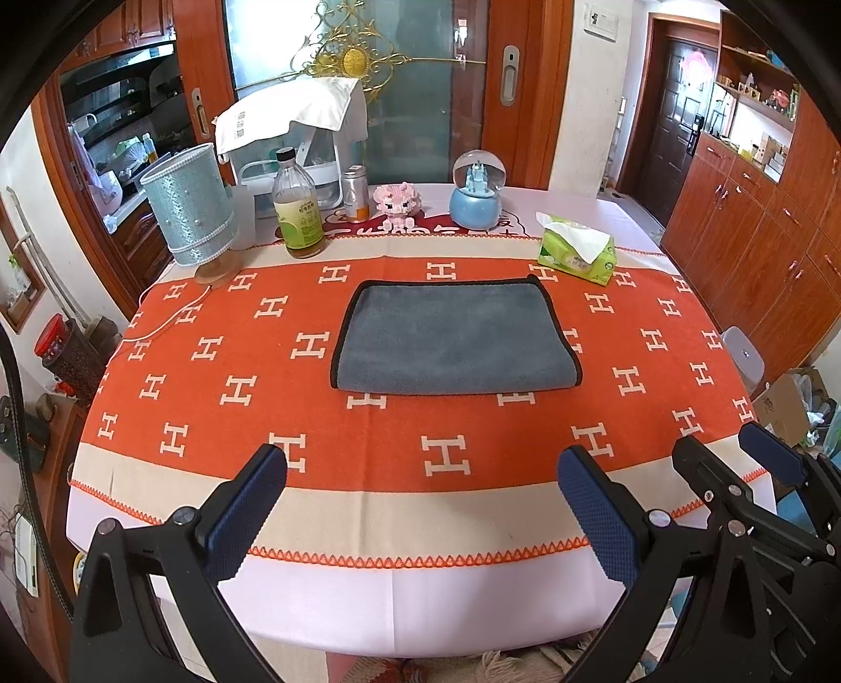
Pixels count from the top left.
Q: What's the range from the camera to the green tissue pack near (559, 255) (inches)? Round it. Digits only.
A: 19
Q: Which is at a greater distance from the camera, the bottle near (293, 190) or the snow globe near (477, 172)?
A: snow globe
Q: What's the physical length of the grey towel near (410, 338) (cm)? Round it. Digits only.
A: 29
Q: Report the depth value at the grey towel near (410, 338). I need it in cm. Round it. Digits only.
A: 41
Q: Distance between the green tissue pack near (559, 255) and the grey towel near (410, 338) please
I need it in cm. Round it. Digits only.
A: 29
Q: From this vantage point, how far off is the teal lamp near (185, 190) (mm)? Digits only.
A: 341
